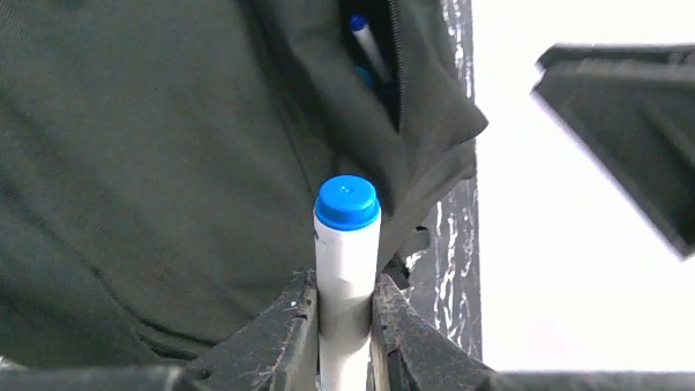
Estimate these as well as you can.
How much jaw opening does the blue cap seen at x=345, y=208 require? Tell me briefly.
Roughly 0.6 in.

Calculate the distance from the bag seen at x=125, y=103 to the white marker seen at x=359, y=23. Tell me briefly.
Close to 5.2 in.

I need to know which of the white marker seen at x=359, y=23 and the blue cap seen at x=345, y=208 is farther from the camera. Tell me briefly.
The white marker, by depth.

